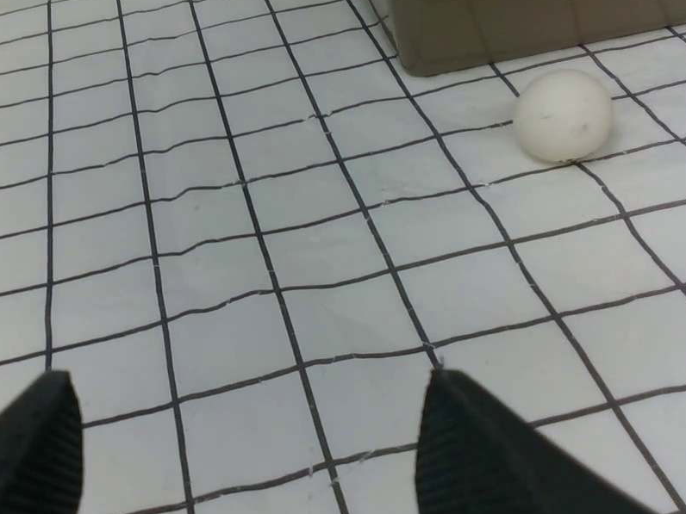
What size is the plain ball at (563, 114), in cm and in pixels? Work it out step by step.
Physical size ~ 4.0 cm
Opposite edges: (563, 70), (563, 162)
Size in the image = 162 - 70 = 92 px
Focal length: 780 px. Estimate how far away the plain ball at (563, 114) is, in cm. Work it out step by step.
Distance from the camera = focal length * physical size / size in the image = 780 * 4.0 / 92 = 33.9 cm
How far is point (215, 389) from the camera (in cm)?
28.7
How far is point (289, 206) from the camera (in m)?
0.356
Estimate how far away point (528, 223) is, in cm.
32.5
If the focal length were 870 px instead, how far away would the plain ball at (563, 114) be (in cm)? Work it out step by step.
Distance from the camera = focal length * physical size / size in the image = 870 * 4.0 / 92 = 37.8 cm
